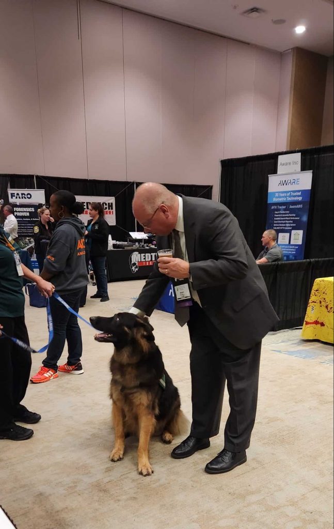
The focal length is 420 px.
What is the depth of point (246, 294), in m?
2.150
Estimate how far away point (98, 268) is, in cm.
244.2
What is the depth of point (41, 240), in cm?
206.1
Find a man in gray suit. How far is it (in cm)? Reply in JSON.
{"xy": [208, 313], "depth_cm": 216.4}
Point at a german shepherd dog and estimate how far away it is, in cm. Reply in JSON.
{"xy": [139, 387], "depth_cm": 243.3}
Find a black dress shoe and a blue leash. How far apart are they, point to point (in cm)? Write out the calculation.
Black dress shoe: at (225, 462), depth: about 242.5 cm
Blue leash: at (71, 309), depth: about 228.4 cm
Offset in the image plane: about 124.4 cm
Depth offset = 242.5 - 228.4 = 14.1 cm
Distance = sqrt(offset in the image plane^2 + depth offset^2) = sqrt(124.4^2 + 14.1^2) = 125.2 cm
